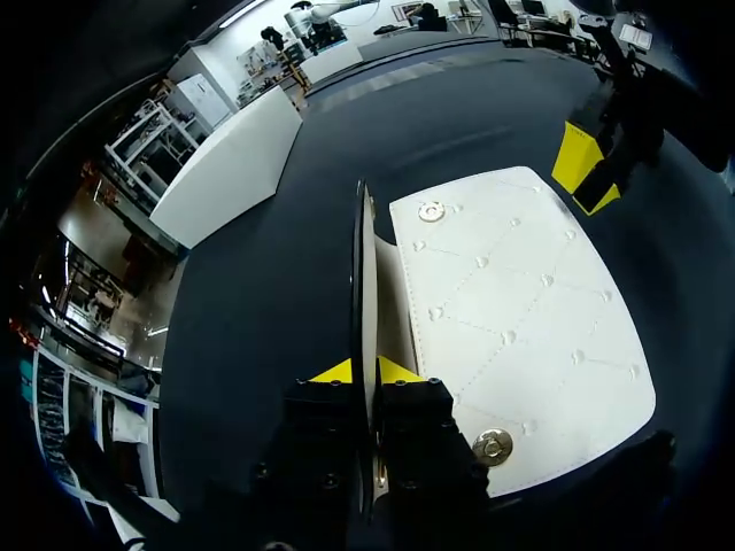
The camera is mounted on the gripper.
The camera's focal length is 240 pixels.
**Question:** please estimate depth for point [295, 91]
[mm] Digits only.
**Answer:** 3678

**Question:** distance from camera to point [268, 352]? [mm] Digits only.
**Answer:** 241

**Question:** What's the front-to-back distance from point [400, 192] to point [268, 162], relative to the camera? [mm] Digits only.
**Answer:** 129

**Question:** How far is point [324, 162] from where the picture was taken? [mm] Digits only.
**Answer:** 401

**Question:** Give me the depth of point [255, 389]. [mm] Digits only.
**Answer:** 223

**Question:** Quick one: depth of point [239, 136]? [mm] Digits only.
**Answer:** 337

